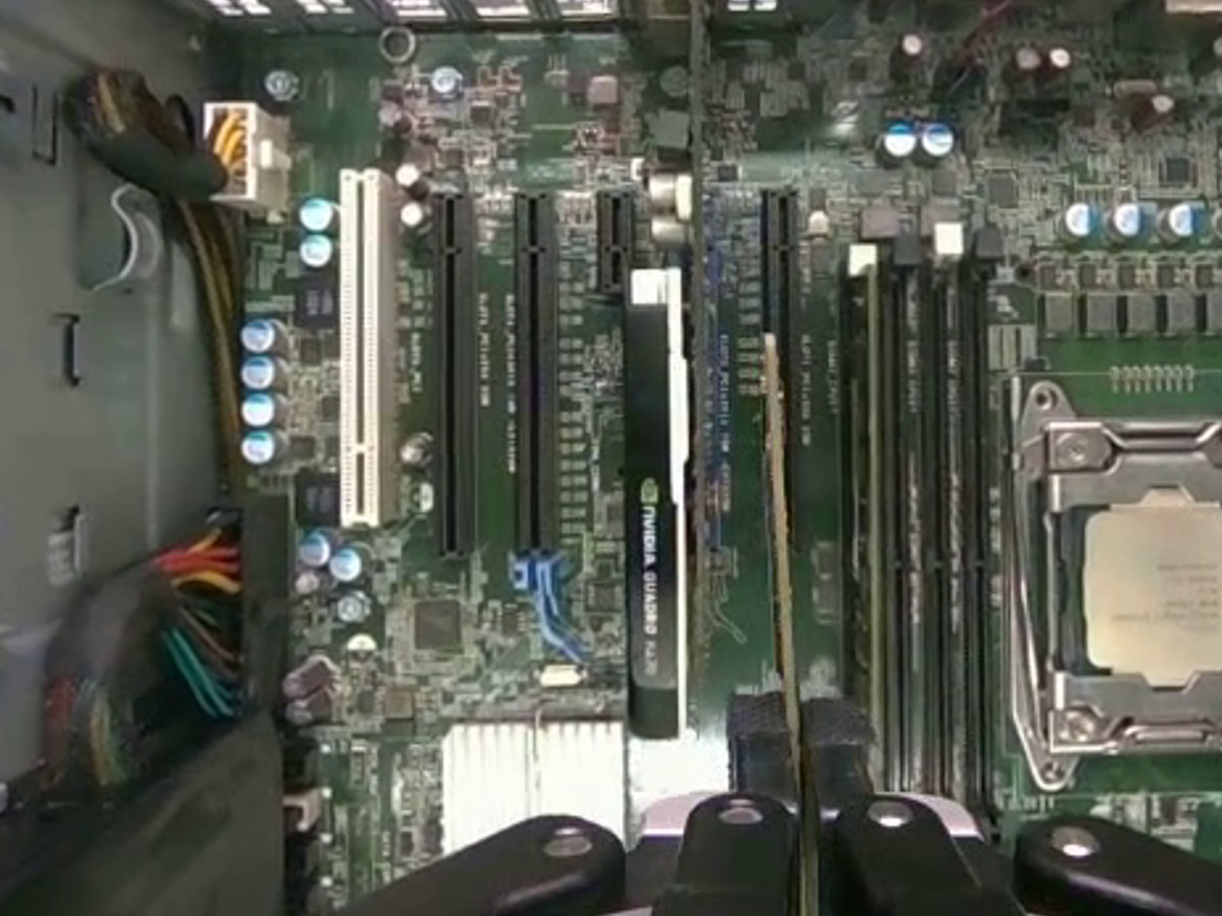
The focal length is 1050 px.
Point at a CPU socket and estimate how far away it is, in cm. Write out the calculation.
Location: (1167, 579)
Edges: (1158, 420), (1166, 750)
Apparent span = sqrt((1166 - 1158)^2 + (750 - 420)^2) = 330 px
Physical span ≈ 8.3 cm
Distance = focal length * physical span / apparent span = 1050 * 8.3 / 330 = 26.4 cm
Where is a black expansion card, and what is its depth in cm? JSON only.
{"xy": [655, 489], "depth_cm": 19.5}
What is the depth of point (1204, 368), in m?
0.268
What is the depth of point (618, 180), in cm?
26.6
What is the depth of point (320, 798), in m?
0.260
